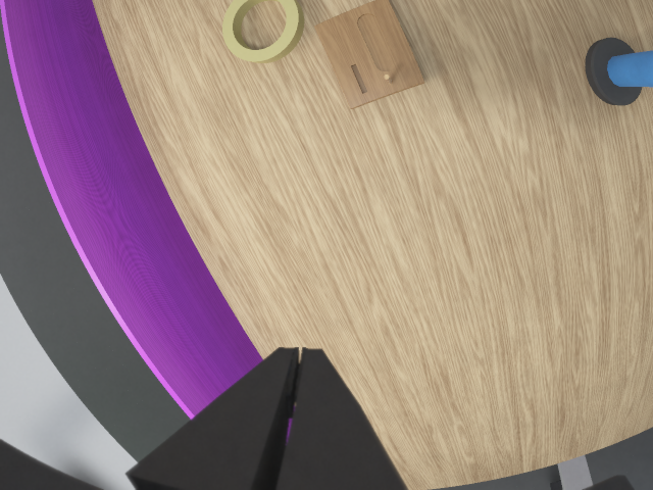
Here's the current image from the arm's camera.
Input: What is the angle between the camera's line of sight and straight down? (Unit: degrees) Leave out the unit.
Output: 27
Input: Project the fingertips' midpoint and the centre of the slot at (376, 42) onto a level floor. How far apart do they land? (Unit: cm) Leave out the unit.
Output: 16
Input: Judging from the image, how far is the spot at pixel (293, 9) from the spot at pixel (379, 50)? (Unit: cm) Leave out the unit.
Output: 12
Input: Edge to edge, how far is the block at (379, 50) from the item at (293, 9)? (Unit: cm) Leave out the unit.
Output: 2
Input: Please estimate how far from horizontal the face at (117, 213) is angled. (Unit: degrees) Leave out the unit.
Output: 90
